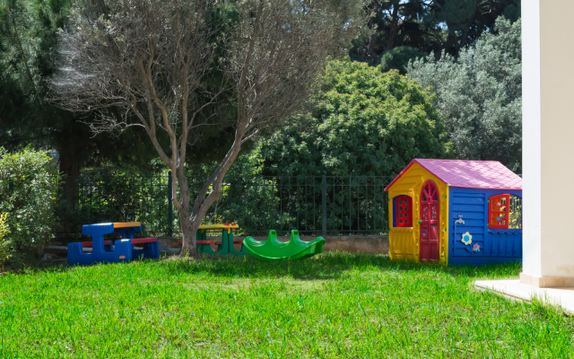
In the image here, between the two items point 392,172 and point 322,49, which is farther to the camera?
point 392,172

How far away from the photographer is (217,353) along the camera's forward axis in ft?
12.2

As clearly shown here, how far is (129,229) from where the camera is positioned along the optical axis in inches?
406

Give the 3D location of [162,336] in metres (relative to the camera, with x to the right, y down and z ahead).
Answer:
(-1.02, 1.29, 4.10)

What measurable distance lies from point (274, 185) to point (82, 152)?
4487 millimetres

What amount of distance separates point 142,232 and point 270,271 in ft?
16.7

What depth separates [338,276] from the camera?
7.16 meters

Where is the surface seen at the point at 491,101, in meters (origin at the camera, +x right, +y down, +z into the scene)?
(8.63, -3.27, 20.98)

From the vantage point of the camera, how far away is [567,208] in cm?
512

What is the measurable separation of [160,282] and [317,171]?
8.19m

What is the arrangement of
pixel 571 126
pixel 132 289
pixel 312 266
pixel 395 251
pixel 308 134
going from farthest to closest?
pixel 308 134 → pixel 395 251 → pixel 312 266 → pixel 132 289 → pixel 571 126

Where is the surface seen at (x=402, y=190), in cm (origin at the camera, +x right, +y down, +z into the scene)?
(223, 22, 966)

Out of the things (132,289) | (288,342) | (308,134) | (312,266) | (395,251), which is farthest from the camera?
(308,134)

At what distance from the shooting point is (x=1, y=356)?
3.55 m

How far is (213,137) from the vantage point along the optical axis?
39.3ft

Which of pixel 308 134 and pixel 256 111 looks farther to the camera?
pixel 308 134

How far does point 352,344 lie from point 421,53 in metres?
24.1

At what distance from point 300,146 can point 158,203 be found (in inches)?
175

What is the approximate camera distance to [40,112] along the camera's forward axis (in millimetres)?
10164

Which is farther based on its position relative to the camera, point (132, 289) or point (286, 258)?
point (286, 258)

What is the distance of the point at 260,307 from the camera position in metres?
4.98

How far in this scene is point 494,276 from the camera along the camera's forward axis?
6.82 metres

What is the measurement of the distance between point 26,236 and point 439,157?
11.8 metres
